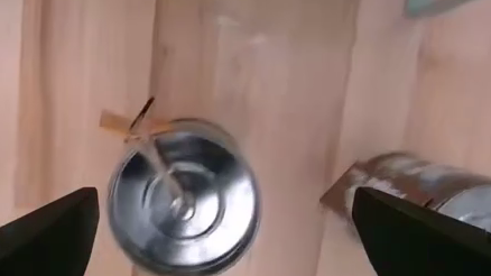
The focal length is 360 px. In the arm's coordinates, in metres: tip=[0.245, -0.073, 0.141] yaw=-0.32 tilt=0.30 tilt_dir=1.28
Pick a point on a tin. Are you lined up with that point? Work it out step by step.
Tin: at (184, 200)
Spot straight below the gripper: (219, 175)
Offset right in the picture ≈ -0.018 m
Offset up in the picture ≈ -0.013 m
Picture right, in the arm's axes = (cos(yaw), sin(yaw)) = (cos(-0.32), sin(-0.32)) = (0.949, -0.315)
Picture up, in the arm's axes = (-sin(yaw), cos(yaw)) = (0.315, 0.949)
Move = offset right × picture right + offset up × picture up = -0.018 × (0.949, -0.315) + (-0.013) × (0.315, 0.949) = (-0.021, -0.007) m
New position = tip + move = (0.245, -0.073) + (-0.021, -0.007) = (0.224, -0.080) m
Distance to move = √((-0.021)² + (-0.007)²) = 0.022 m
Lined up (within 0.02 m)? 0.022 ≥ 0.02, so no
